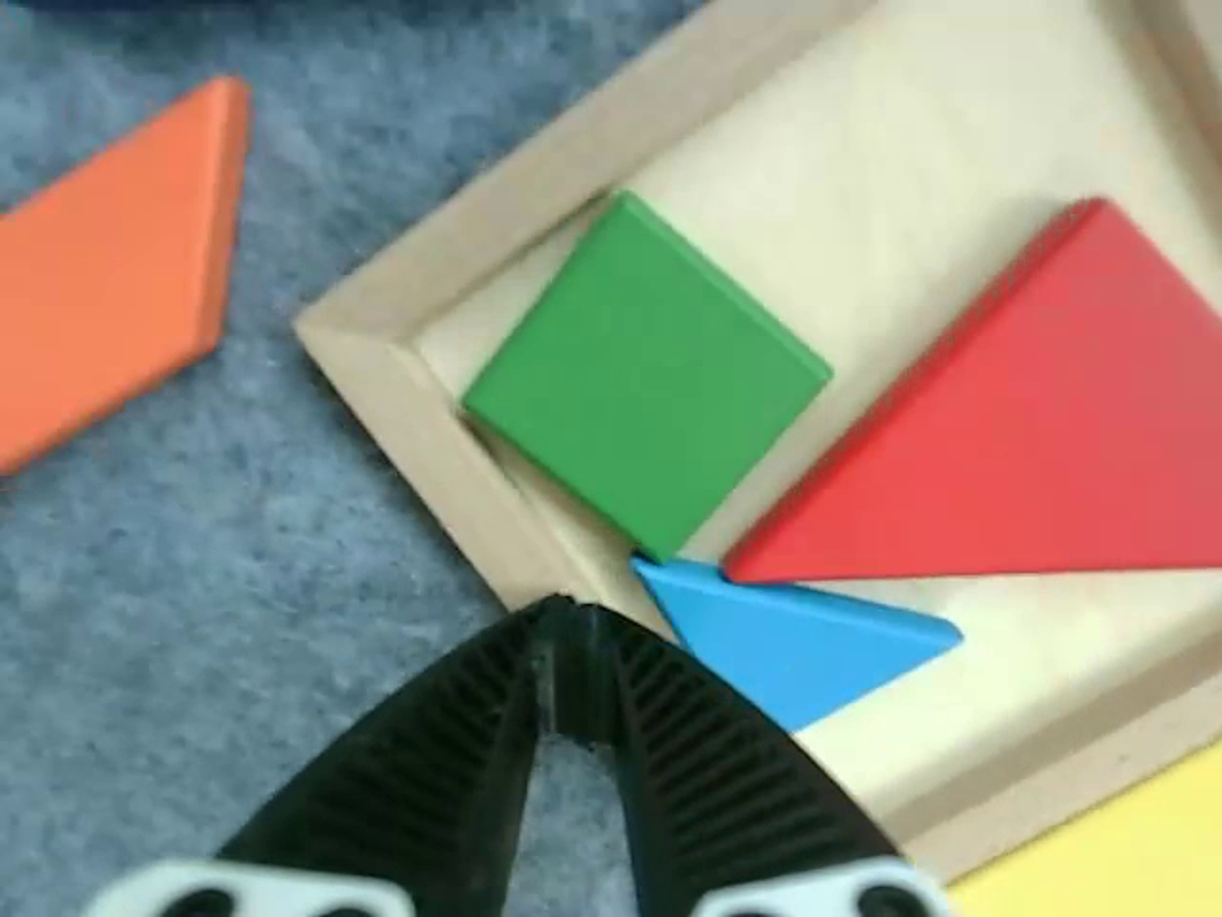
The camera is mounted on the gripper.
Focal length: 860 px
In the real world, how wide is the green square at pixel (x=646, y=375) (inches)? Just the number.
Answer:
1.4
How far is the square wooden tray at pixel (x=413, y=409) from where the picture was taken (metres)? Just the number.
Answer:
0.115
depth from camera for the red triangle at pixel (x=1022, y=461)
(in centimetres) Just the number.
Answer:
11.3
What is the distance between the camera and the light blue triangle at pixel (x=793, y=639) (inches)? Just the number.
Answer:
4.8
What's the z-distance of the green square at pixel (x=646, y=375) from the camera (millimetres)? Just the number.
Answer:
113
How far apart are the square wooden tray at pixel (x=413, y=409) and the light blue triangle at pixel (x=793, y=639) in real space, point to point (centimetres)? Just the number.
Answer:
6.2
